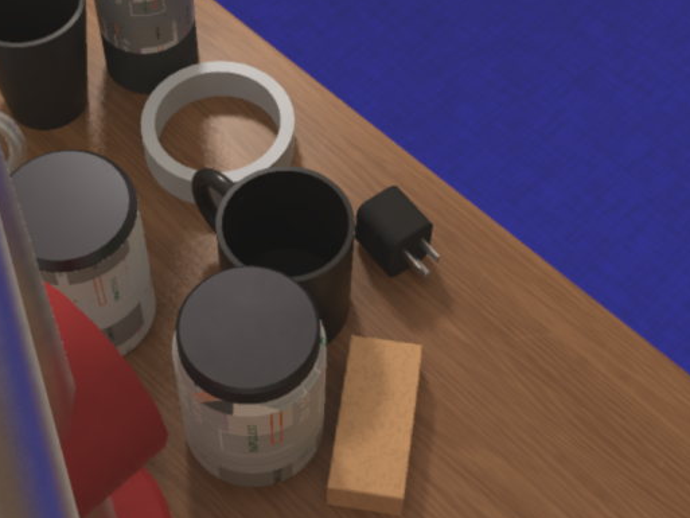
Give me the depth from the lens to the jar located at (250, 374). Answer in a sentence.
The depth of the jar located at (250, 374) is 620 millimetres.

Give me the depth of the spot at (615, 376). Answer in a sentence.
The depth of the spot at (615, 376) is 752 millimetres.

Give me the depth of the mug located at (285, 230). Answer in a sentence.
The depth of the mug located at (285, 230) is 767 millimetres.

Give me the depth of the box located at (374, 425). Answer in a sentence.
The depth of the box located at (374, 425) is 705 millimetres.

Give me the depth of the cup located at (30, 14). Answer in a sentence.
The depth of the cup located at (30, 14) is 814 millimetres.

